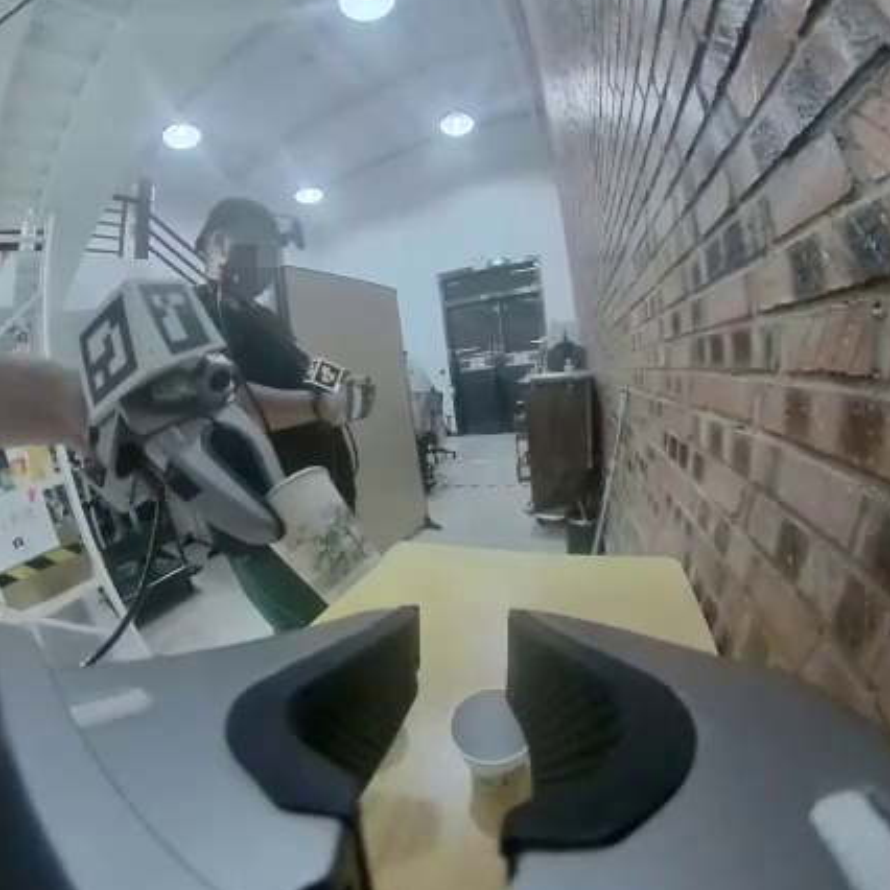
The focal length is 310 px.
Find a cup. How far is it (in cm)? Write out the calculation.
Pixel: (326, 548)
Edge pixels: (281, 557), (352, 512)
Span in the image = sqrt((352 - 281)^2 + (557 - 512)^2) = 84 px
Actual span: about 6.0 cm
Depth = focal length * actual span / span in the image = 310 * 6.0 / 84 = 22.1 cm
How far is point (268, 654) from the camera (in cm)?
6.3
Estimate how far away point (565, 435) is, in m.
1.94
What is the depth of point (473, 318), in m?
5.24
